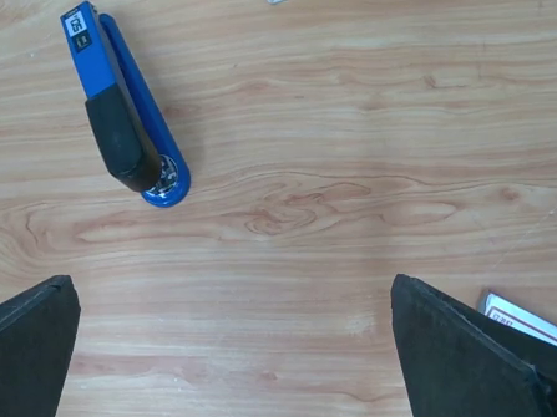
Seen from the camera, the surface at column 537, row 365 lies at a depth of 8.5 centimeters.
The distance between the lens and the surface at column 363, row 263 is 33.9 centimeters.
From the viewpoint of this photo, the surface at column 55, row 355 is 12.6 centimeters away.
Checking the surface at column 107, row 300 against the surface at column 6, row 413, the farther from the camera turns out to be the surface at column 107, row 300.
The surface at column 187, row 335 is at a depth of 35.2 centimeters.
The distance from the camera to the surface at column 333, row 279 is 34.1 centimeters.
